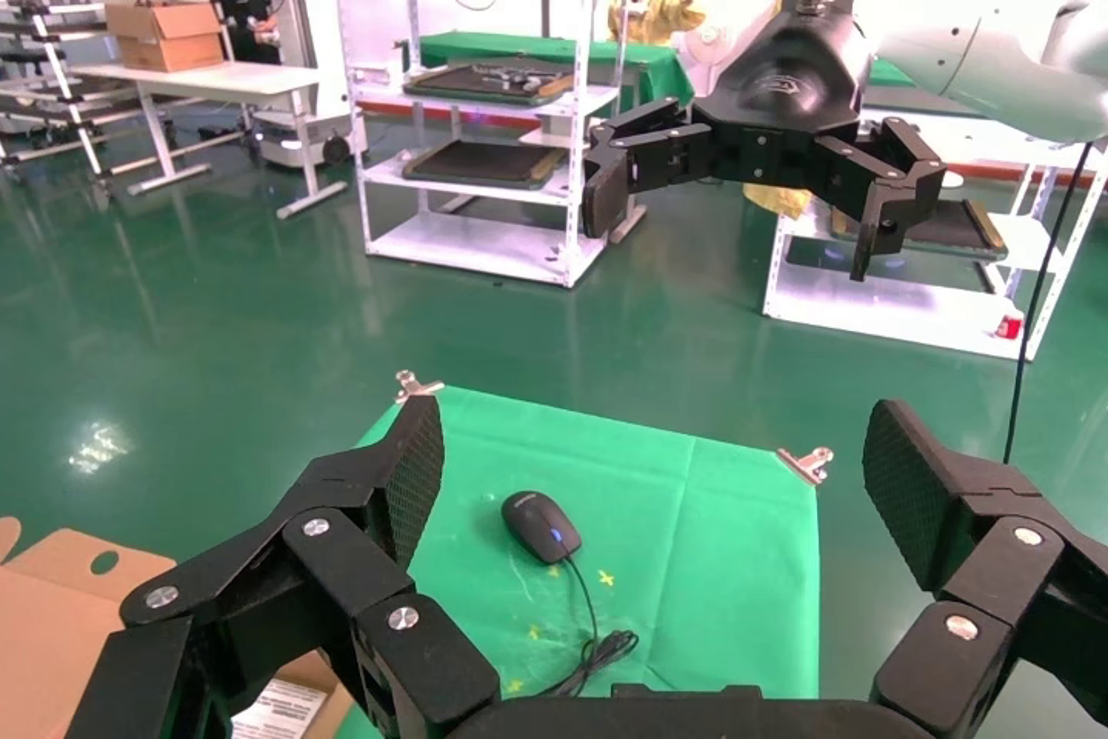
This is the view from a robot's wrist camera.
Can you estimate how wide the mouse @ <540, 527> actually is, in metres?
approx. 0.055m
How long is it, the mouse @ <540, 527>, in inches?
approx. 3.5in
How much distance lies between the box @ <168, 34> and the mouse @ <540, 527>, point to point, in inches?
approx. 137.2in
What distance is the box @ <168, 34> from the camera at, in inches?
approx. 119.0in
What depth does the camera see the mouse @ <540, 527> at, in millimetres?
approx. 718mm
